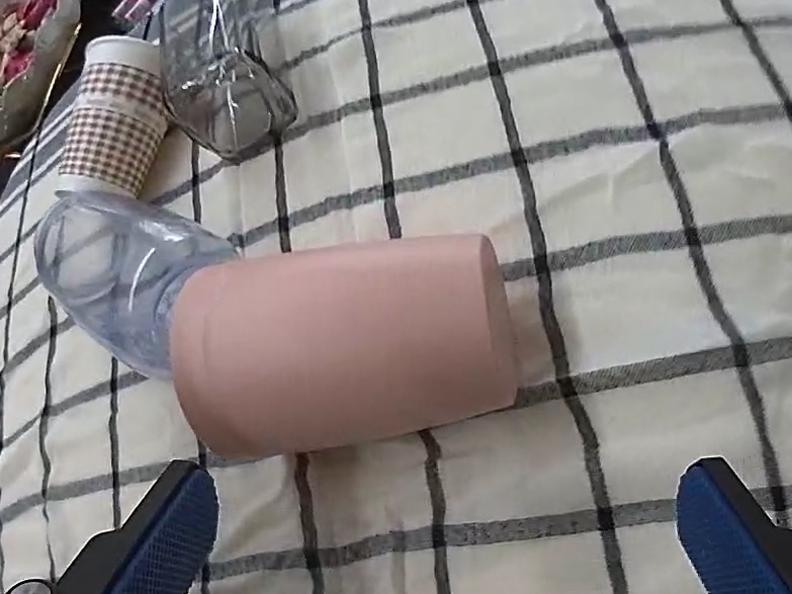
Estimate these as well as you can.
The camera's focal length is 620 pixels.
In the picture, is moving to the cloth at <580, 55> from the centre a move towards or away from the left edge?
away from
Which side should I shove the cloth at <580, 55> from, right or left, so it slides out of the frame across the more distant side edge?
right
